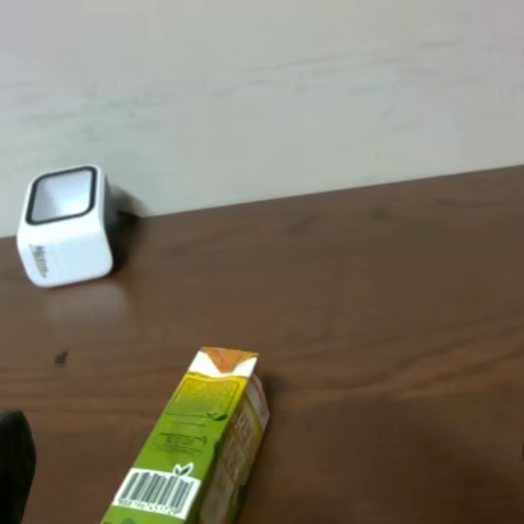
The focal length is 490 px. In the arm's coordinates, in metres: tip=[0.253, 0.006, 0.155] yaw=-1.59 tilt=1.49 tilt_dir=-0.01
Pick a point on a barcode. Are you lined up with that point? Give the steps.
Barcode: pixel (155, 491)
Where the gripper would land if lowered vertically: below the image
Error right in the image: about -0.069 m
Error up in the image: about 0.076 m
Image right, in the arm's axes = (cos(yaw), sin(yaw)) = (cos(-1.59), sin(-1.59)) = (-0.019, -1.000)
Image up, in the arm's axes = (-sin(yaw), cos(yaw)) = (1.000, -0.019)
Move = error right * image right + error up * image up = -0.069 * (-0.019, -1.000) + 0.076 * (1.000, -0.019) = (0.077, 0.068) m
Goal = tip + move = (0.253, 0.006) + (0.077, 0.068) = (0.330, 0.074) m
Length of the move = sqrt(0.077^2 + 0.068^2) = 0.103 m
Lined up (within 0.02 m)? 0.103 >= 0.02, so no
